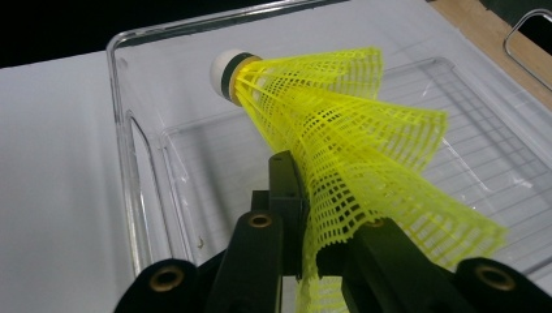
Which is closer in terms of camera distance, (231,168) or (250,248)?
(250,248)

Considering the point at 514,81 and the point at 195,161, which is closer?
the point at 195,161

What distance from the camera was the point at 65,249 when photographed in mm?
156

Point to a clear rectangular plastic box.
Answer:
(123, 131)

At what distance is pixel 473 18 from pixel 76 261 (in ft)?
1.286

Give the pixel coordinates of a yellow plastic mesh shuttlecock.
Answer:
(352, 145)

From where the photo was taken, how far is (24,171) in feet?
0.582

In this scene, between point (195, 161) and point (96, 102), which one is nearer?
point (195, 161)

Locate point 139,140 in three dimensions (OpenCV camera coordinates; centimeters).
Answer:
(-9.3, -1.1, 19.5)

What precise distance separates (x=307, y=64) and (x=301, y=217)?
0.079 m

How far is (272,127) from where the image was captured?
121 millimetres

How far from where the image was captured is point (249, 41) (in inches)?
10.02

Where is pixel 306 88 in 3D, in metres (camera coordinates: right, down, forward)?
(0.014, -0.030, 0.125)

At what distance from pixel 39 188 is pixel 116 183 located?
0.148ft

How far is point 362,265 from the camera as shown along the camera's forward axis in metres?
0.063

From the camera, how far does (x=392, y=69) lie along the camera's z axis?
247mm

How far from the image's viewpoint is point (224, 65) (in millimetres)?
145

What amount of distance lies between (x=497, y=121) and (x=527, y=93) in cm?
5.2

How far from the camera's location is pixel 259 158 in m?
0.192
